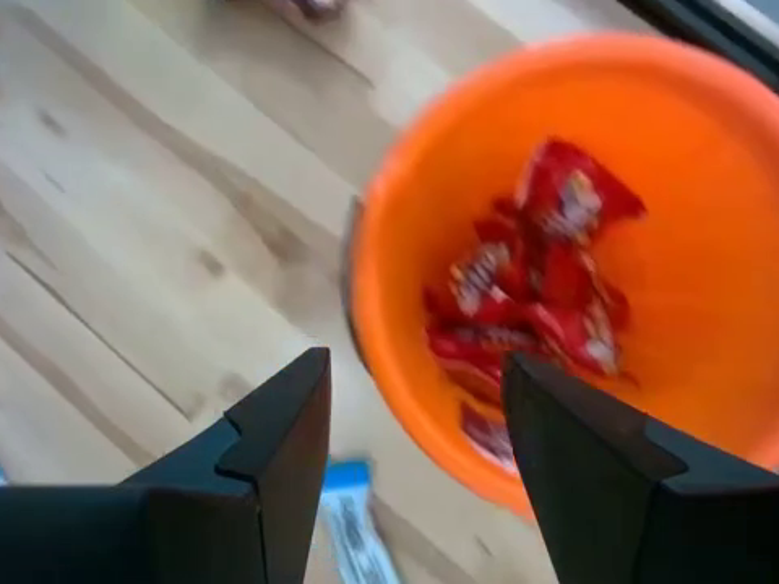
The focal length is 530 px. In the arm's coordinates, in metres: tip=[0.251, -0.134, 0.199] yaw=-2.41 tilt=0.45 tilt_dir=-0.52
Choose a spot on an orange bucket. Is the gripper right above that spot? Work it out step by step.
Orange bucket: at (752, 343)
Spot straight below the gripper: (448, 346)
Offset right in the picture ≈ 0.117 m
Offset up in the picture ≈ 0.003 m
Picture right, in the arm's axes = (cos(yaw), sin(yaw)) = (cos(-2.41), sin(-2.41)) = (-0.744, -0.668)
Picture up, in the arm's axes = (-sin(yaw), cos(yaw)) = (0.668, -0.744)
Move = offset right × picture right + offset up × picture up = 0.117 × (-0.744, -0.668) + 0.003 × (0.668, -0.744) = (-0.085, -0.080) m
Target = tip + move = (0.251, -0.134) + (-0.085, -0.080) = (0.166, -0.214) m
Distance to move = √((-0.085)² + (-0.080)²) = 0.117 m
Lined up (within 0.02 m)? 0.117 ≥ 0.02, so no
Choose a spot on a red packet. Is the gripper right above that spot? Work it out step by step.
Red packet: at (572, 195)
Spot straight below the gripper: (448, 346)
Offset right in the picture ≈ 0.059 m
Offset up in the picture ≈ 0.070 m
Picture right, in the arm's axes = (cos(yaw), sin(yaw)) = (cos(-2.41), sin(-2.41)) = (-0.744, -0.668)
Picture up, in the arm's axes = (-sin(yaw), cos(yaw)) = (0.668, -0.744)
Move = offset right × picture right + offset up × picture up = 0.059 × (-0.744, -0.668) + 0.070 × (0.668, -0.744) = (0.003, -0.091) m
Target = tip + move = (0.251, -0.134) + (0.003, -0.091) = (0.254, -0.225) m
Distance to move = √(0.003² + (-0.091)²) = 0.091 m
Lined up (within 0.02 m)? 0.091 ≥ 0.02, so no
